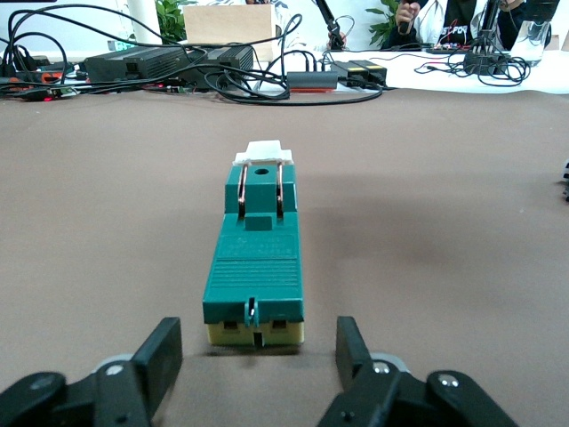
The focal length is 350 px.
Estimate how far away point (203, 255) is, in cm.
21.6
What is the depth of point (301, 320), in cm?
14.8
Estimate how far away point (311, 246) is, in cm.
22.2
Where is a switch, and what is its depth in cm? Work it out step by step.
Pixel: (257, 259)
Edges: (216, 246), (300, 242)
Apparent size = sqrt((300 - 216)^2 + (246 - 242)^2) = 84 px
True size ≈ 4.3 cm
Depth = focal length * true size / apparent size = 350 * 4.3 / 84 = 17.9 cm
